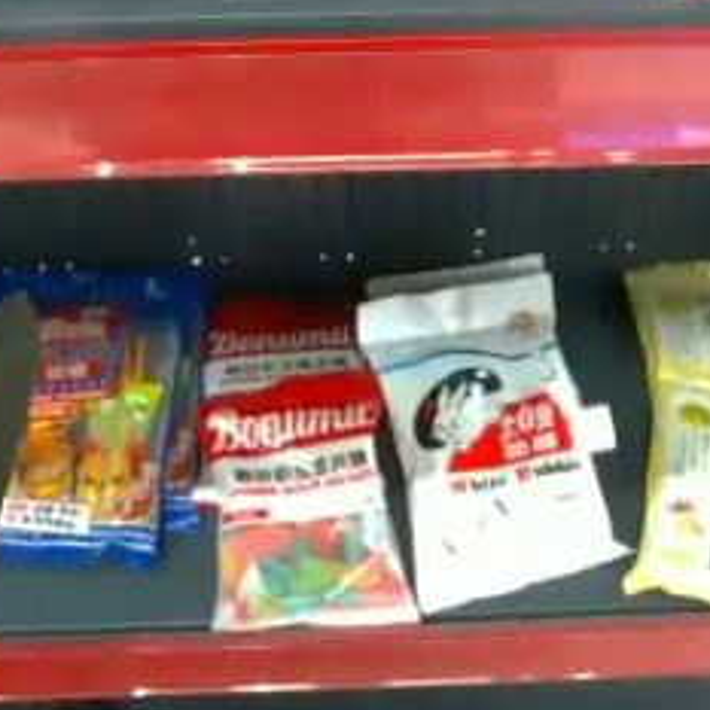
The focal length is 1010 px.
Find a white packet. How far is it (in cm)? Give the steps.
Pixel: (482, 397)
Endpoints: (451, 291), (525, 587)
Size in the image = sqrt((525 - 451)^2 + (587 - 291)^2) = 305 px
True size ≈ 20.7 cm
Distance from the camera = focal length * true size / size in the image = 1010 * 20.7 / 305 = 68.5 cm
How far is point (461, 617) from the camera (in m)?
0.620
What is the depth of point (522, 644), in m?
0.616
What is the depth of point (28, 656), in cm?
61.1
